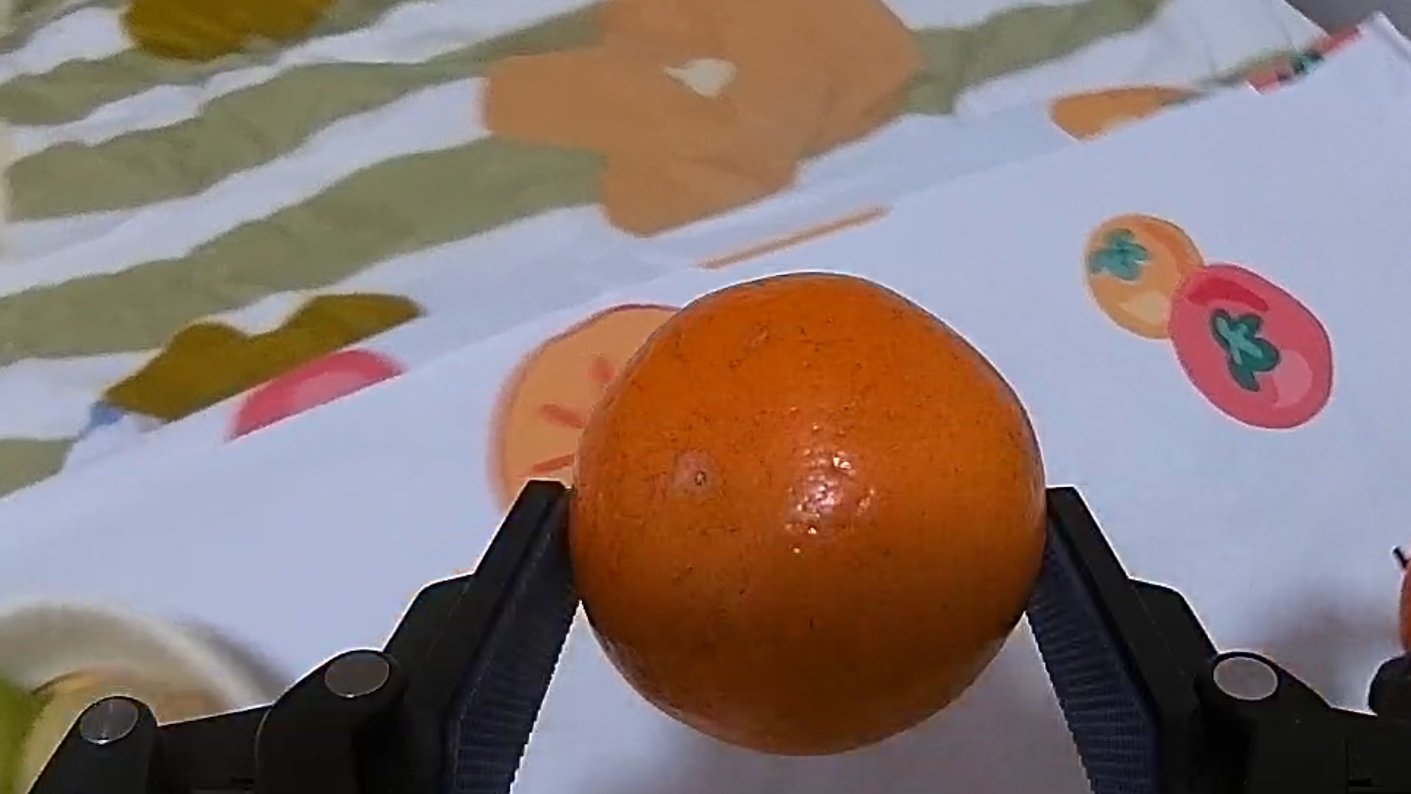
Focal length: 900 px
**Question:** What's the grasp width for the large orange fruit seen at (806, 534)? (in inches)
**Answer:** Approx. 2.2 in.

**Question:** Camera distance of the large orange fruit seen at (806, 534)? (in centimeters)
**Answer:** Approx. 9.2 cm.

